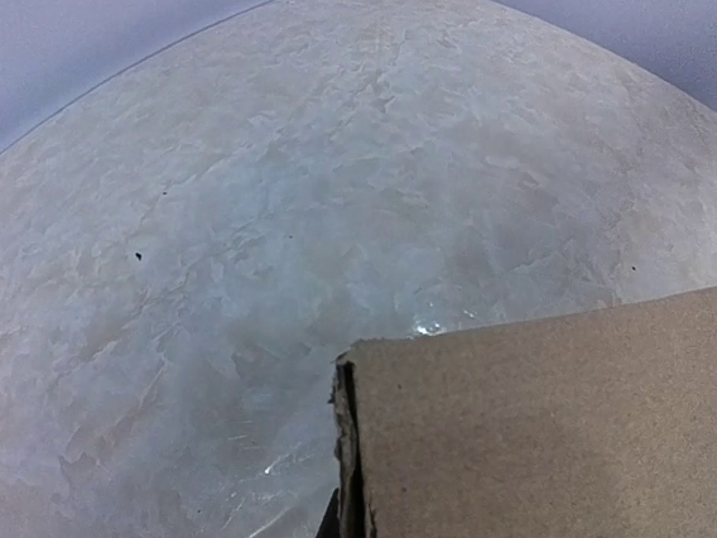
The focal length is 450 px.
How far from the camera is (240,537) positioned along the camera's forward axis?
0.539ft

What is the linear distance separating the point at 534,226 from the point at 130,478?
0.269m

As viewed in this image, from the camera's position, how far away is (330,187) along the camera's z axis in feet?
0.933

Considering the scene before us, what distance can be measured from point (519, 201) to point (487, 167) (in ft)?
0.119

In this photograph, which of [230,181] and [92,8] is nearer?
[230,181]

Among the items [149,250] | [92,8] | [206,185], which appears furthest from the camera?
[92,8]

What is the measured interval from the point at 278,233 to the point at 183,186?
84 mm

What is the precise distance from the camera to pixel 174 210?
27.4 cm

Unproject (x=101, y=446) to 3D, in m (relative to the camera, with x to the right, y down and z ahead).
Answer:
(-0.128, 0.087, 0.184)

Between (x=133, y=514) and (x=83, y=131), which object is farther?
(x=83, y=131)

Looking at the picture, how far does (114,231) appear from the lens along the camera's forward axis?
263mm

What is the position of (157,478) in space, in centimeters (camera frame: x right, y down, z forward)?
(-9.4, 9.6, 17.7)

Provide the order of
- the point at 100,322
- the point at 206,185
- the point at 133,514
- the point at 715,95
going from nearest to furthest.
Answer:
1. the point at 133,514
2. the point at 100,322
3. the point at 206,185
4. the point at 715,95

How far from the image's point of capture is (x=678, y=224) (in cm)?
27.4

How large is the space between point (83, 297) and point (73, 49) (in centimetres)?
30.8

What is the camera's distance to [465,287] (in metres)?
0.241

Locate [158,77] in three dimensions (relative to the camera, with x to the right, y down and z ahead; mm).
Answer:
(-195, -188, 379)

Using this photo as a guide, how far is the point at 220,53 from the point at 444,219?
30.0 centimetres

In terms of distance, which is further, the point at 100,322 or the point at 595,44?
the point at 595,44

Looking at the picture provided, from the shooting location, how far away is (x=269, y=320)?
0.228m

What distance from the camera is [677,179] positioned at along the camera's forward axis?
0.997 feet

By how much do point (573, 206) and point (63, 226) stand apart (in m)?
0.355

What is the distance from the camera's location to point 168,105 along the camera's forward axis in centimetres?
34.8
